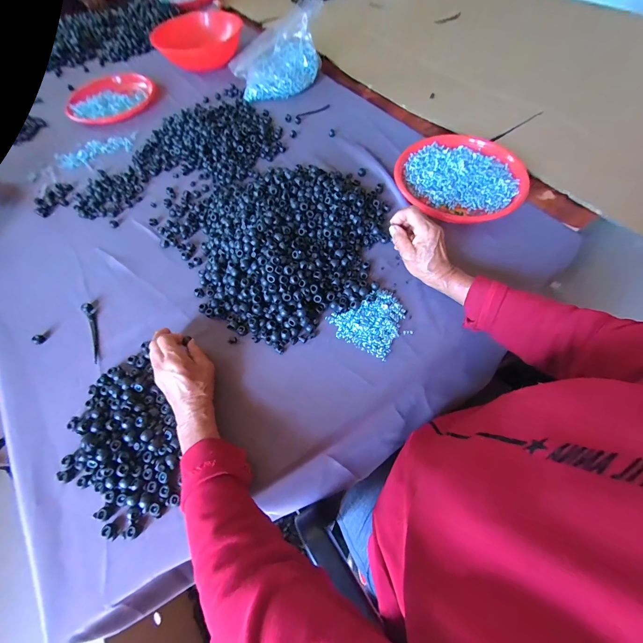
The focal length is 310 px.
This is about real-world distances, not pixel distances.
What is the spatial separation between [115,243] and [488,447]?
2.175 feet

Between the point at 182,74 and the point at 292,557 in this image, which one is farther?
the point at 182,74

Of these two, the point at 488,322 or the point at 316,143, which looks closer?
the point at 488,322

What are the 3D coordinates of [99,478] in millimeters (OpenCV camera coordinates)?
(-272, 193, 382)

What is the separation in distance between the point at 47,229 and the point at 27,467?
438 millimetres

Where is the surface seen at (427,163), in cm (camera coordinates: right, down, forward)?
(21.4, -32.0, 63.1)

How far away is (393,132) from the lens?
707 millimetres

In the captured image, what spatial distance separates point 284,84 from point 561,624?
0.963m

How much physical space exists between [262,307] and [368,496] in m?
0.329

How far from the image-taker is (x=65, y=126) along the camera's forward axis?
2.508 feet

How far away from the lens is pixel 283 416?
1.381 ft

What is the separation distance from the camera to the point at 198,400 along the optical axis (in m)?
0.395

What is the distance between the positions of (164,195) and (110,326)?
296 millimetres

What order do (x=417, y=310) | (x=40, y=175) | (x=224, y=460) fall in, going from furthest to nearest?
(x=40, y=175)
(x=417, y=310)
(x=224, y=460)

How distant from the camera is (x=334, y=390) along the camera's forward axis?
442mm

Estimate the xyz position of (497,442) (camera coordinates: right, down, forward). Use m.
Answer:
(0.152, 0.105, 0.270)

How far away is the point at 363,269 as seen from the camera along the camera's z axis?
20.63 inches

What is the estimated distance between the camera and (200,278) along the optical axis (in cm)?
52.8

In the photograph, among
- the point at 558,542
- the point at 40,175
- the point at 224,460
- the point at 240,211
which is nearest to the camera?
the point at 558,542

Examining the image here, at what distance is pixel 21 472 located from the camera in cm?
40.1

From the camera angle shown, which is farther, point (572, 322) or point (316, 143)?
point (316, 143)

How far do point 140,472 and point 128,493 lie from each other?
25 mm

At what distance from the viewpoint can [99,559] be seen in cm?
36.8
